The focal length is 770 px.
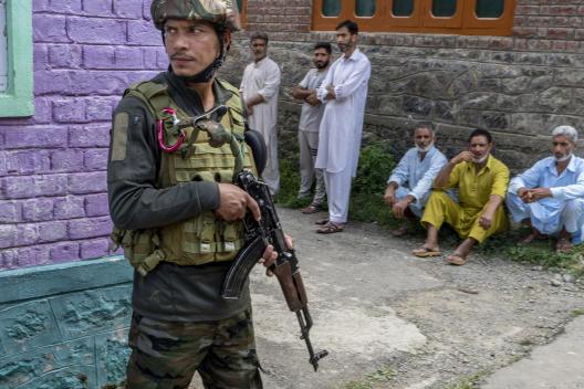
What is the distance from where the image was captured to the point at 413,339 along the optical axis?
4.88 m

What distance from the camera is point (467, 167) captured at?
22.9 feet

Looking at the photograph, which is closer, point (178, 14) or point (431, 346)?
point (178, 14)

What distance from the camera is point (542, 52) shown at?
281 inches

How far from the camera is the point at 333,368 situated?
439 centimetres

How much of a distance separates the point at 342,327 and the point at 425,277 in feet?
4.61

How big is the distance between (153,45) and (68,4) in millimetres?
427

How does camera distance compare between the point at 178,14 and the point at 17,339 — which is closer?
the point at 178,14

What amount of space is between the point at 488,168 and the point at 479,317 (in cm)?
192

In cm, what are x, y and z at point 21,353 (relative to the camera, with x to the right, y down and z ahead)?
(-117, 69, 324)

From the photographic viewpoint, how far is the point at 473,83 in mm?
7608

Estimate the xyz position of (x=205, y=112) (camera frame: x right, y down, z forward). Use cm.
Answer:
(-29, -27, 259)

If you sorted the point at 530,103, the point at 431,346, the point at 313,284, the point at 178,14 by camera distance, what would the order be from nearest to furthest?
the point at 178,14 < the point at 431,346 < the point at 313,284 < the point at 530,103

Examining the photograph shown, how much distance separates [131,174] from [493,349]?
10.2ft

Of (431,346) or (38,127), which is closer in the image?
(38,127)

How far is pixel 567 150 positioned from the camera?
21.7 feet

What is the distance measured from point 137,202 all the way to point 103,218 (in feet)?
3.77

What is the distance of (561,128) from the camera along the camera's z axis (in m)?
6.64

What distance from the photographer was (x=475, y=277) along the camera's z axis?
246 inches

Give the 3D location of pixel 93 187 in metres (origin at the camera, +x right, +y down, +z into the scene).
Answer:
(-0.88, -0.03, 3.38)

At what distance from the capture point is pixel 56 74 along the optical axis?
3200 millimetres

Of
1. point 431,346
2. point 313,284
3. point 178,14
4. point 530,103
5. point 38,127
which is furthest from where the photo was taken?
point 530,103

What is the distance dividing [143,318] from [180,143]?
1.99ft
